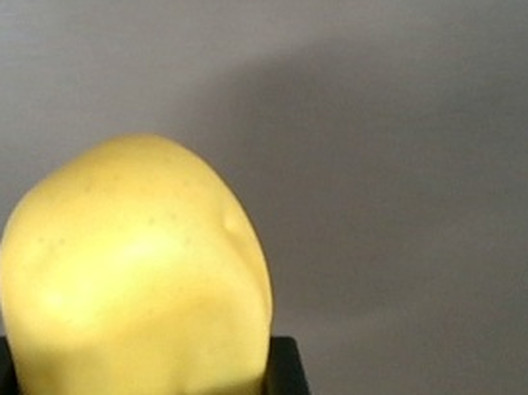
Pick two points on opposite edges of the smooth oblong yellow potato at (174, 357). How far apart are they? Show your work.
Actual size ≈ 4.7 cm
Opposite edges: (14, 357), (266, 357)
Size in pixels = 266 − 14 = 252 px
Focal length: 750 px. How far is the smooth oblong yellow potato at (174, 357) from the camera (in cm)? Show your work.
Depth = focal length × actual size ÷ size in pixels = 750 × 4.7 ÷ 252 = 14.0 cm
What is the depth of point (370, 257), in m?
0.243
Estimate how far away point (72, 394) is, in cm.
13.2
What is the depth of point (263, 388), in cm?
14.3
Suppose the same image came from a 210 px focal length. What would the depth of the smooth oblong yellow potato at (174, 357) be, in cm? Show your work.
Depth = focal length × actual size ÷ size in pixels = 210 × 4.7 ÷ 252 = 3.9 cm
